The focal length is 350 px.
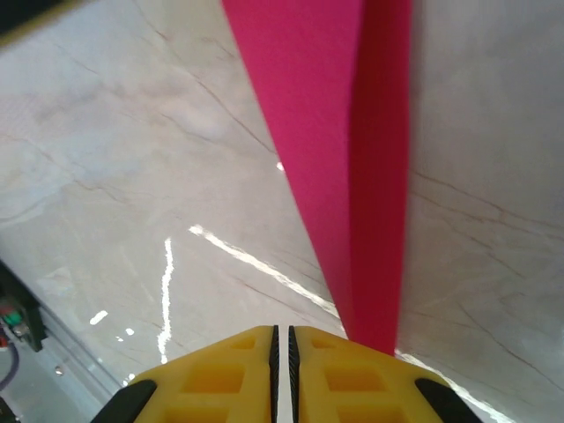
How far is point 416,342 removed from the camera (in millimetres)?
87

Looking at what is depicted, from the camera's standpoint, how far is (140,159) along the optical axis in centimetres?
12.5

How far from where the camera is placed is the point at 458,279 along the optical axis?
0.075 metres

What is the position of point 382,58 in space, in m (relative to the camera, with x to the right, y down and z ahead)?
(0.020, -0.029, 0.065)

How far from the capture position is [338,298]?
0.309ft

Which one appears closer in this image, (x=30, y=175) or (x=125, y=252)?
(x=125, y=252)

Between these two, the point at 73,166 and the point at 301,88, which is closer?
the point at 301,88

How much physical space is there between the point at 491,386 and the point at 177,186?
0.105m

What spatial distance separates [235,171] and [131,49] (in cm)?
5.1

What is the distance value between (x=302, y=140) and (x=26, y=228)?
0.749ft

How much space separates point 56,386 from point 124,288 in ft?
0.900

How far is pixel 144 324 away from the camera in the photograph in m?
0.179

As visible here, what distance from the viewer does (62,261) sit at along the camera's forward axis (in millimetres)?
214

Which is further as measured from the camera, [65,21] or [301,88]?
[65,21]

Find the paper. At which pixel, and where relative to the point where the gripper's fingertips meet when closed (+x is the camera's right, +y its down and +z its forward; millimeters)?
(352, 132), offset (15, -52, -19)

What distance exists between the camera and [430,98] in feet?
0.213

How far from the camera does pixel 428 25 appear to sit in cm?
6.1

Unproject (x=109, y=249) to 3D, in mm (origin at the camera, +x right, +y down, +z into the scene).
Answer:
(-82, 18, 168)
